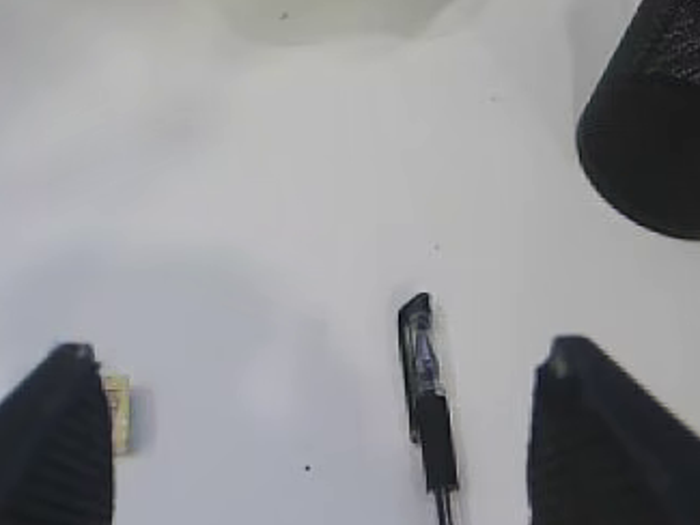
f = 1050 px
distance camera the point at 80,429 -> ~102 millimeters
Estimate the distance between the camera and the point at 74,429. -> ~100 millimeters
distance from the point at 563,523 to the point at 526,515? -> ~246 millimeters
